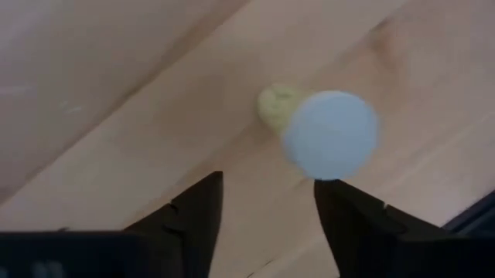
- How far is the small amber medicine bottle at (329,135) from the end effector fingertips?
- 44 mm
